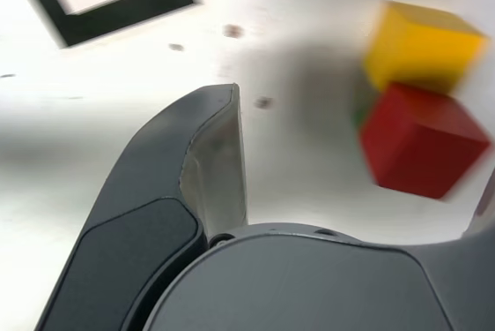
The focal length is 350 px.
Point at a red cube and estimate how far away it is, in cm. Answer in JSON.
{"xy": [423, 141], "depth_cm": 15.4}
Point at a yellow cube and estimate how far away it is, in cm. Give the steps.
Position in the image: (424, 48)
Opposite edges: (375, 35), (465, 71)
Span in pixels = √((465 - 375)² + (71 - 35)²) = 97 px
Actual span ≈ 5.1 cm
Depth = focal length × actual span / span in pixels = 350 × 5.1 / 97 = 18.4 cm
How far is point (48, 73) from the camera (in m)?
0.24
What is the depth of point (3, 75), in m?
0.24
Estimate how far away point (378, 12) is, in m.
0.20
